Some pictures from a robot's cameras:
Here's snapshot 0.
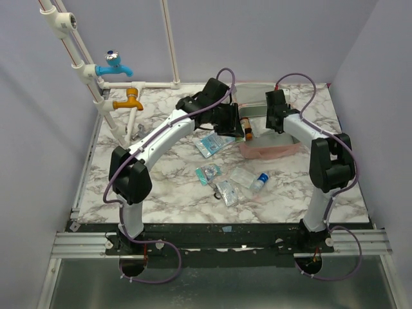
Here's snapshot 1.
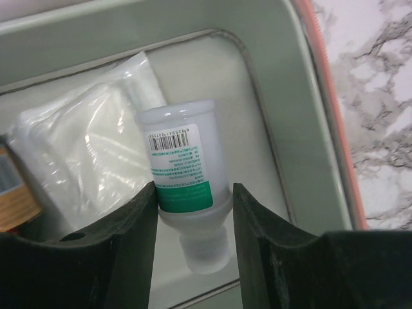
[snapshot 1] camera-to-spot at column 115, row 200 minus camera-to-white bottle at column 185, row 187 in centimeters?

~7.5 cm

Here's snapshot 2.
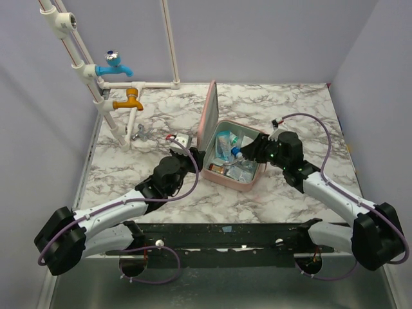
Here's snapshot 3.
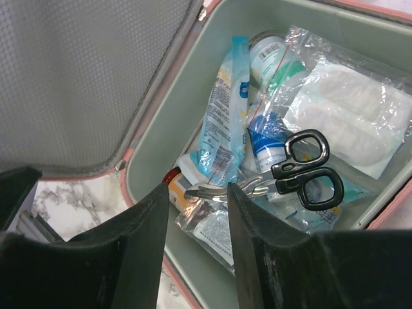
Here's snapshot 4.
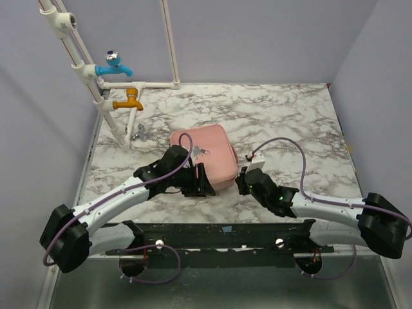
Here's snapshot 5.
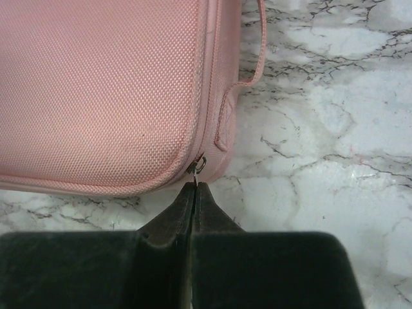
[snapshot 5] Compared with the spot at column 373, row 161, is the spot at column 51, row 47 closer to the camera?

Yes

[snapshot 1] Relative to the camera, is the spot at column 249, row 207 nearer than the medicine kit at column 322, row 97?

Yes

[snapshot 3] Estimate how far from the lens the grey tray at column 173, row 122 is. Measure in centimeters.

~30.0 cm

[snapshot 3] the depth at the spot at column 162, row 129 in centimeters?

~29.6 cm

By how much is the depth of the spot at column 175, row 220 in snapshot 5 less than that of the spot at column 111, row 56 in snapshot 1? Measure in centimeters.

9.6 cm

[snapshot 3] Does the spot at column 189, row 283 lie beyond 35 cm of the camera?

No

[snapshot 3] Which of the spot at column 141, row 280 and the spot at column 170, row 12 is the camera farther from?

The spot at column 170, row 12

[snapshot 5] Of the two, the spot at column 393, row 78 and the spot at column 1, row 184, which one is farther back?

The spot at column 393, row 78

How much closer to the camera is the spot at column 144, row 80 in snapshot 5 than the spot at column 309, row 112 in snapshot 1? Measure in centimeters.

2.3 cm

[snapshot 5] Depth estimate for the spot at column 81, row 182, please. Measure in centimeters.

~13.4 cm

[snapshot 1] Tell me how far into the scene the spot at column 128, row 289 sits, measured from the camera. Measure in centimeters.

~8.3 cm

